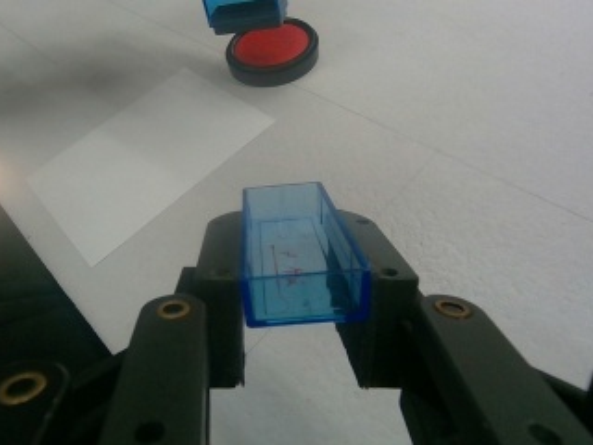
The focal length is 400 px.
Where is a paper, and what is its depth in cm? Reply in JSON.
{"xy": [132, 165], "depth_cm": 26.8}
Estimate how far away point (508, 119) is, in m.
0.232
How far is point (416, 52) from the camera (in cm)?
28.0
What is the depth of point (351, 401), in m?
0.165
